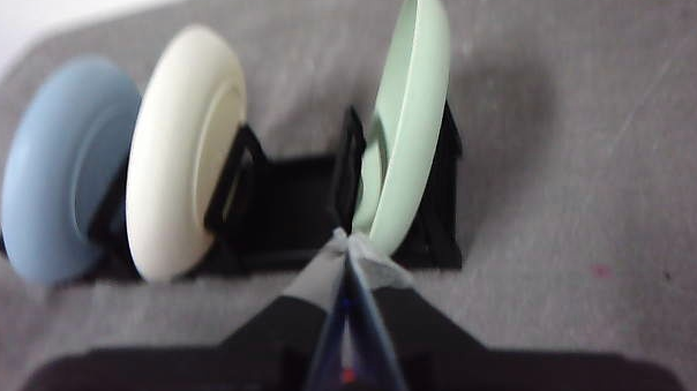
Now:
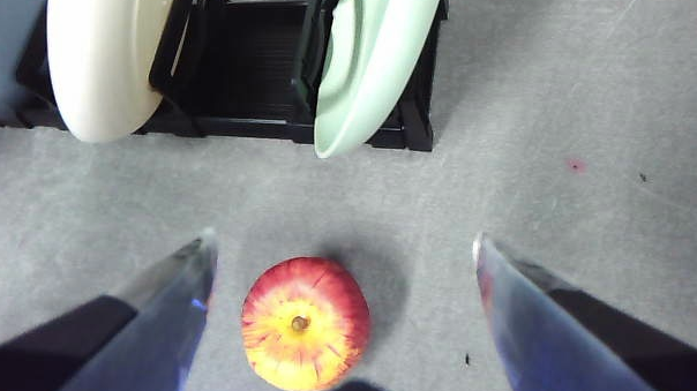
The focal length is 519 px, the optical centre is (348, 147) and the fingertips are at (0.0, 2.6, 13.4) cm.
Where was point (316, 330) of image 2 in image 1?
out of view
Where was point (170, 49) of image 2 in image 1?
[223, 197]
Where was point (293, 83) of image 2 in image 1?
[328, 210]
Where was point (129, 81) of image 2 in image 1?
[189, 222]
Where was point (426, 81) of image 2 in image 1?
[447, 203]
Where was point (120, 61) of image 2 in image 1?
[183, 204]
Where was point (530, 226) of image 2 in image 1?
[566, 332]
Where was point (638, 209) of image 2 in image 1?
[669, 306]
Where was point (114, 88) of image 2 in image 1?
[176, 227]
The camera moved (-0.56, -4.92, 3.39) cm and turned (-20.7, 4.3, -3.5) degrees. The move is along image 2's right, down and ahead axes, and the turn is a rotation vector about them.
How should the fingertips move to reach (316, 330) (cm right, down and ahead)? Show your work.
In image 1: out of view, so can't triangulate
Estimated depth ~ 27.8 cm
Right of the camera = (x - centre x) * depth / focal length = (316 - 348) * 27.8 / 519 = -1.7 cm
Down from the camera = (y - centre y) * depth / focal length = (330 - 147) * 27.8 / 519 = 9.8 cm
From the fingertips = (right, down, depth) - fingertips = (-1.7, 9.8, 27.8) - (0.0, 2.6, 13.4) = (-1.7, 7.2, 14.4) cm
Would closing now pinch that exact spot? no
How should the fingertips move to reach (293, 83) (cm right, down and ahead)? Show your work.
In image 1: (328, 210)
Lens distortion: small
Corrected for the turn = (328, 210) rotated by (20.7, -4.3, 3.5) degrees = (289, 17)
Disparity in y = 17 - 83 = -66 px
Pixels from centre = 17 - 147 = -130 px
Depth = (focal length * move down - pixels from centre * move ahead) / disparity = (519 * (-4.92) - (-130) * 3.39) / (-66) = (-2553.48 - (-440.7)) / (-66) = -2112.78 / (-66) = 32.0 cm
Right of the camera = (x - centre x) * depth / focal length = (293 - 348) * 32.0 / 519 = -3.4 cm
Down from the camera = (y - centre y) * depth / focal length = (83 - 147) * 32.0 / 519 = -3.9 cm
From the fingertips = (right, down, depth) - fingertips = (-3.4, -3.9, 32.0) - (0.0, 2.6, 13.4) = (-3.4, -6.5, 18.6) cm
Would closing now pinch that exact spot? no
